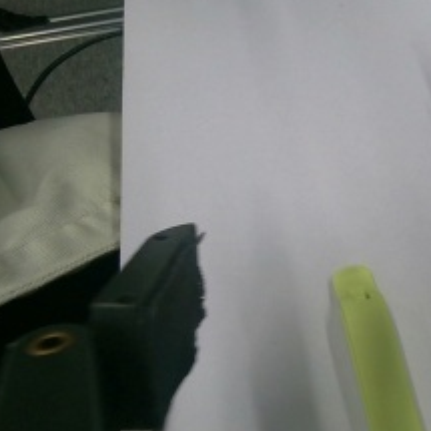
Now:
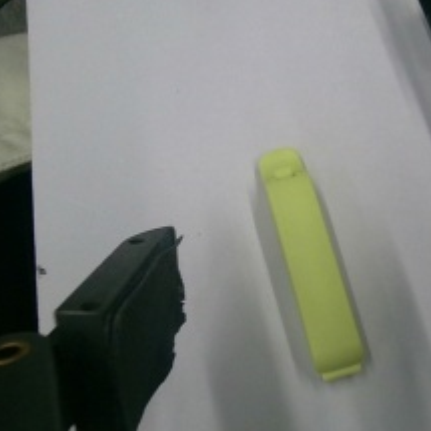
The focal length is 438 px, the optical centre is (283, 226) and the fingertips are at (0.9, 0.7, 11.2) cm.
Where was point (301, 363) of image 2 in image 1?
out of view
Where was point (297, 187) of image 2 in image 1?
[371, 308]
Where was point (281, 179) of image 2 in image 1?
[355, 298]
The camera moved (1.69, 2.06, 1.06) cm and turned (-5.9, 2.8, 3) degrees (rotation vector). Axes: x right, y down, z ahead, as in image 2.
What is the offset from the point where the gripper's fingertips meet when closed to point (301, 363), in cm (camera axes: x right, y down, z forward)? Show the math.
In image 1: out of view, so can't triangulate
Depth ≈ 12.0 cm
Right of the camera = (x - centre x) × depth / focal length = (301 - 283) × 12.0 / 438 = 0.5 cm
Down from the camera = (y - centre y) × depth / focal length = (363 - 226) × 12.0 / 438 = 3.8 cm
Offset = (right, down, depth) - fingertips = (0.5, 3.8, 12.0) - (0.9, 0.7, 11.2) = (-0.4, 3.1, 0.8) cm
Between the fingers? no
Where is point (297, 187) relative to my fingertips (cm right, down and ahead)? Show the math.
In image 1: (371, 308)
Lens distortion: small
Without the rotation = (371, 308) rotated by (5.9, -2.8, -3) degrees = (351, 258)
Parallax in y = 258 - 187 = 71 px
Pixels from centre = 258 - 226 = 32 px
Depth = (focal length × move down - pixels from centre × move ahead) / parallax = (438 × 2.06 - 32 × 1.06) / 71 = (902.28 - 33.92) / 71 = 868.36 / 71 = 12.2 cm
Right of the camera = (x - centre x) × depth / focal length = (297 - 283) × 12.2 / 438 = 0.4 cm
Down from the camera = (y - centre y) × depth / focal length = (187 - 226) × 12.2 / 438 = -1.1 cm
Offset = (right, down, depth) - fingertips = (0.4, -1.1, 12.2) - (0.9, 0.7, 11.2) = (-0.5, -1.8, 1.0) cm
Between the fingers? maybe
